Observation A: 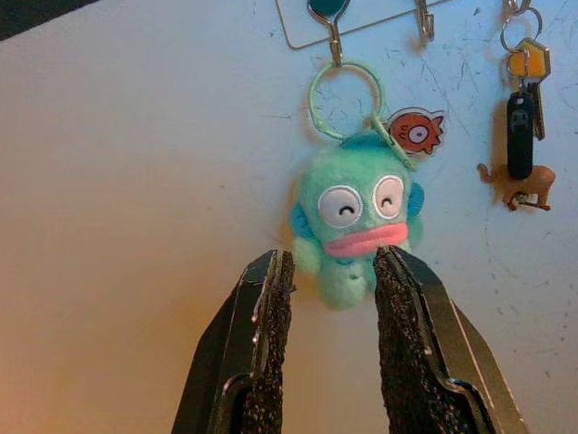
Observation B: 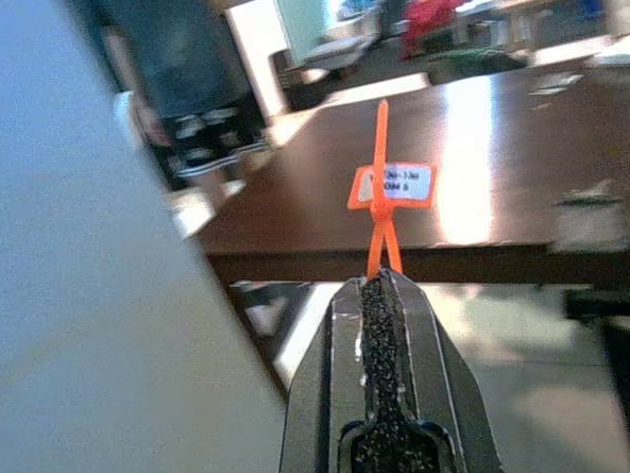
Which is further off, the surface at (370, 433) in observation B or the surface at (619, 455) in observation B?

the surface at (619, 455) in observation B

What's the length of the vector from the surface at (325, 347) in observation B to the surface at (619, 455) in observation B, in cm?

102.5 centimeters

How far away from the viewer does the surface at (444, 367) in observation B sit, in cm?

7.3 centimeters

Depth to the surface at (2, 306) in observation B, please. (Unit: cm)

26.3 centimeters

